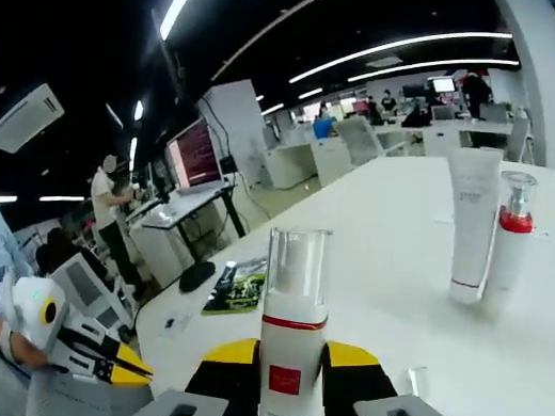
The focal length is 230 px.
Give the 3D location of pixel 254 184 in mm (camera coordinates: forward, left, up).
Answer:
(4682, 476, 504)

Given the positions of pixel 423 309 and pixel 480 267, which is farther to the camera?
pixel 423 309

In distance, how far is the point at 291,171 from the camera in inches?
147.56

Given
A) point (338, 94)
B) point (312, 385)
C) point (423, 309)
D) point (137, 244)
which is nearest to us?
point (312, 385)

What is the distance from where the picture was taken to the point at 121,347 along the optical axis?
174mm

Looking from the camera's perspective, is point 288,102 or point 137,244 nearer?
point 137,244

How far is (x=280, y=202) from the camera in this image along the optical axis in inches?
126.59

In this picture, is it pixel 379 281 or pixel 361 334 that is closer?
pixel 361 334

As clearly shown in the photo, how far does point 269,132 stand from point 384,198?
3.547m

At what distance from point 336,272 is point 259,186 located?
14.212 feet

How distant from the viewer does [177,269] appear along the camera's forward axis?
66.41 inches

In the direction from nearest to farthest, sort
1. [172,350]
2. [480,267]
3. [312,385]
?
[312,385], [480,267], [172,350]

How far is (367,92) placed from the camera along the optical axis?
15.518 ft

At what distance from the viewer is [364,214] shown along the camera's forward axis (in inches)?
19.92

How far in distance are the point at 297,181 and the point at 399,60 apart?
3.780 metres

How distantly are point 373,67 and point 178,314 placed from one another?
18.968ft

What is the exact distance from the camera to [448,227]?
1.114 ft

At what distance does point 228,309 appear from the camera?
1.110 feet

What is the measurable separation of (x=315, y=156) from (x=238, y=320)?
9.207ft

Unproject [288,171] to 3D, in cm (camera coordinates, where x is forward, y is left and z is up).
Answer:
(373.1, -18.3, 61.5)

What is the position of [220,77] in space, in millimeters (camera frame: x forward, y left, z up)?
(4061, 1203, 2771)

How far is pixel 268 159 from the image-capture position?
3750 mm

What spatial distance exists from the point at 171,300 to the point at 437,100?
5.244 metres
